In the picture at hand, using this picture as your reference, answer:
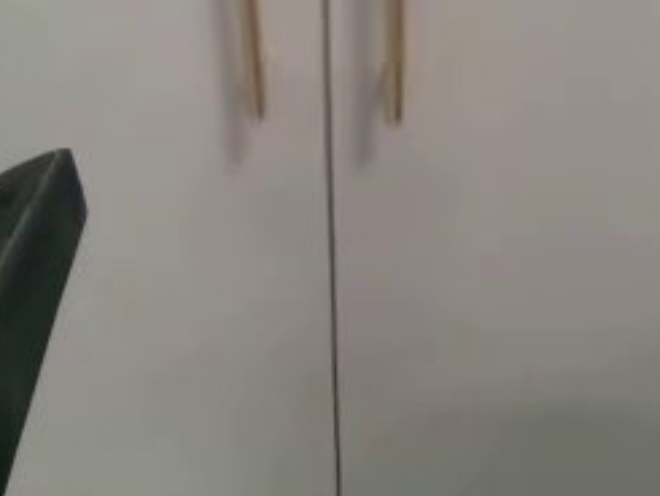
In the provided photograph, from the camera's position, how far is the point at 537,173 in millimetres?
559

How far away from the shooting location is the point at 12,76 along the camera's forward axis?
538 millimetres

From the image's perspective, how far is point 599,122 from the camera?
0.534m

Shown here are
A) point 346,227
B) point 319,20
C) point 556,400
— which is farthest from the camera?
point 556,400

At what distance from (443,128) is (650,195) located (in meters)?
0.145

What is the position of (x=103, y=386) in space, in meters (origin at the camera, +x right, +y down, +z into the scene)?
(-0.179, 0.109, 0.698)

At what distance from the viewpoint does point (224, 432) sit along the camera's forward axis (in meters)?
0.722

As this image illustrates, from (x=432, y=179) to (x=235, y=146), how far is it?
128 millimetres

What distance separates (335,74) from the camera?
52.5cm

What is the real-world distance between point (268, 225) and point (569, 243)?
0.670 feet

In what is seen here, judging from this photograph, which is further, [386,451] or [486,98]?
[386,451]

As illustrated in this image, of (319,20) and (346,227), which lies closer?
(319,20)

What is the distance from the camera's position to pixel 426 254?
60.3cm

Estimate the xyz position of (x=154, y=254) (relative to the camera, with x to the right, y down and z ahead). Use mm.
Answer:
(-123, 4, 615)

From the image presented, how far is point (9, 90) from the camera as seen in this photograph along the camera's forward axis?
544 millimetres

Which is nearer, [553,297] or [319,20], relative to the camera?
[319,20]

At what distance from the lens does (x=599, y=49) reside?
0.506 metres

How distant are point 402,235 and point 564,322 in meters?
0.140

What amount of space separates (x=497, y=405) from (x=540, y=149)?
0.762 feet

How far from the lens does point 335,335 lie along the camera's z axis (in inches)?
25.71

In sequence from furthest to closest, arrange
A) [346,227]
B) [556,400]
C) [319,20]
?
[556,400]
[346,227]
[319,20]

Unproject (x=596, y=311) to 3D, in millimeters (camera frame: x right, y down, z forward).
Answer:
(189, 45, 625)

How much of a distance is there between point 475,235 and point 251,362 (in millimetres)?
202
